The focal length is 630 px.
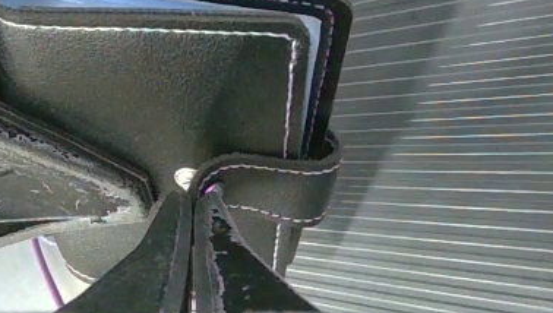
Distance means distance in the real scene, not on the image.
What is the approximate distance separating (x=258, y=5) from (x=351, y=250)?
105 millimetres

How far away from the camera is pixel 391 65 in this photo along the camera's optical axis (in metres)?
0.194

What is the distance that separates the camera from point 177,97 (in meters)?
0.136

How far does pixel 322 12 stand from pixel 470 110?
0.233 ft

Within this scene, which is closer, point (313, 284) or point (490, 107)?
point (490, 107)

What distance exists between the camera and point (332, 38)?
12.9 cm

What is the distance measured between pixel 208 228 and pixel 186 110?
0.111 ft

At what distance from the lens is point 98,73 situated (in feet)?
0.437

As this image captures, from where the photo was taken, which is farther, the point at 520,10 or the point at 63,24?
the point at 520,10

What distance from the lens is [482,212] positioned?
18.0cm

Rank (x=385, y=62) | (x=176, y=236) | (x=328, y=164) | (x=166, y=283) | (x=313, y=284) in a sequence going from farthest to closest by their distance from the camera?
(x=313, y=284) → (x=385, y=62) → (x=328, y=164) → (x=176, y=236) → (x=166, y=283)

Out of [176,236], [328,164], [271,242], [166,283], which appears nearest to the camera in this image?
[166,283]

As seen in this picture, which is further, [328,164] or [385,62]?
[385,62]

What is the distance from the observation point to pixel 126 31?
0.405 feet

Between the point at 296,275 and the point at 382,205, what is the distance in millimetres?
43

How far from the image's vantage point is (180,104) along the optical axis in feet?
0.452

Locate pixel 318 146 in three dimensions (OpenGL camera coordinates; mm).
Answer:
(9, 2, -147)

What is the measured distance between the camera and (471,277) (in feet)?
0.601

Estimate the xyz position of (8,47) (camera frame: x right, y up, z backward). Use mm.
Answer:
(-58, 23, -129)

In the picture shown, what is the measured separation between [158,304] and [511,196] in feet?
0.399

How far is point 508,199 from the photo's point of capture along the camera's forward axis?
0.576 feet

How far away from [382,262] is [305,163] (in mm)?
69

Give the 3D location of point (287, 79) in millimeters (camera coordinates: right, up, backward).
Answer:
(2, 16, -130)
